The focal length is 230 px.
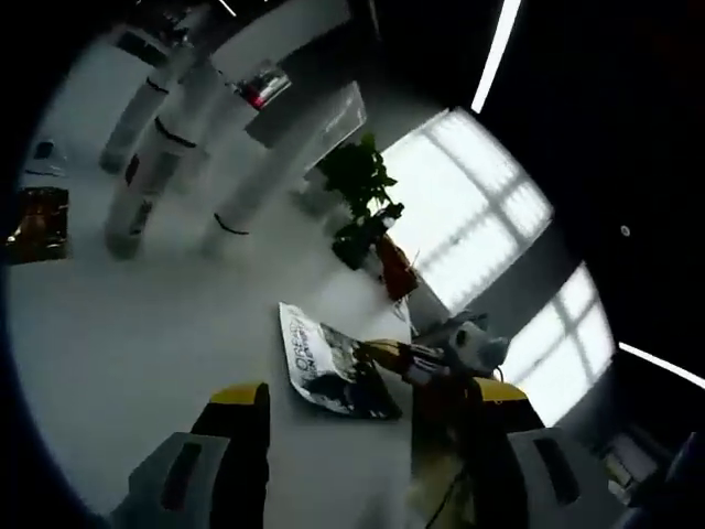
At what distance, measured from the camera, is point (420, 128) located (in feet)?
6.612

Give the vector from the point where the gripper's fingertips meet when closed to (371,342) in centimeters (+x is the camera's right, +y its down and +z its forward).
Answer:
(1.3, 3.8, 18.8)

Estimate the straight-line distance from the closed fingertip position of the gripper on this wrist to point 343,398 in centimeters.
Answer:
9.1

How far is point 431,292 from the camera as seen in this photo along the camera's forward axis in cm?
206.9

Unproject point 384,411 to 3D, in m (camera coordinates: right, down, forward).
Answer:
(0.024, 0.151, 0.232)

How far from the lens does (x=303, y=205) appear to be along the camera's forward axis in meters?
0.766

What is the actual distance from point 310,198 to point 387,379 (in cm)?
67.9

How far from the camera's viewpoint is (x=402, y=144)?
2060mm

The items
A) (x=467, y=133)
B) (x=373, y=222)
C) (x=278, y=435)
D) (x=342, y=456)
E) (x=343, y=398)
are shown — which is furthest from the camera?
(x=467, y=133)

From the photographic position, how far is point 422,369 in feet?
0.908

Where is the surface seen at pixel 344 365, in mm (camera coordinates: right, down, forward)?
(-21, 93, 236)

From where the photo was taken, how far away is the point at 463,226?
2.000 metres

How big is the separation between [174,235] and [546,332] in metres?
2.779

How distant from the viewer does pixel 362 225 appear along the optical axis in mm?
747

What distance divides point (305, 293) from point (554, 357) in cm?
283.1

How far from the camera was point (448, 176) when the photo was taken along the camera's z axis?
199.7cm

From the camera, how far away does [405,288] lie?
2.830ft

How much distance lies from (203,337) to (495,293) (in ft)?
7.520

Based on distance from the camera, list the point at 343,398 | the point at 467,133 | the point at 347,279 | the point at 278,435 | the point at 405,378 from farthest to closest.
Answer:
1. the point at 467,133
2. the point at 347,279
3. the point at 405,378
4. the point at 343,398
5. the point at 278,435

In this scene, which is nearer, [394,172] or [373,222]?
[373,222]

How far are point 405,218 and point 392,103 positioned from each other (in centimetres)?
139.4

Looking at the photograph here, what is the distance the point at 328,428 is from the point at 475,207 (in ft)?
7.387

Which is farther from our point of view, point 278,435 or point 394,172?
point 394,172

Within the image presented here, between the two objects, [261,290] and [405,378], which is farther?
[405,378]

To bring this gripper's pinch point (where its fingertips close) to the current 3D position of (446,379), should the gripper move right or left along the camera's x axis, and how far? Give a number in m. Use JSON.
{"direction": "right", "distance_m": 0.111}

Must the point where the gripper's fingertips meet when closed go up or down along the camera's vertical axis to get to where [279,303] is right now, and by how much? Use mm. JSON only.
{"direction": "up", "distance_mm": 24}

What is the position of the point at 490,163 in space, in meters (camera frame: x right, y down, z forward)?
(1.281, -1.152, 1.902)
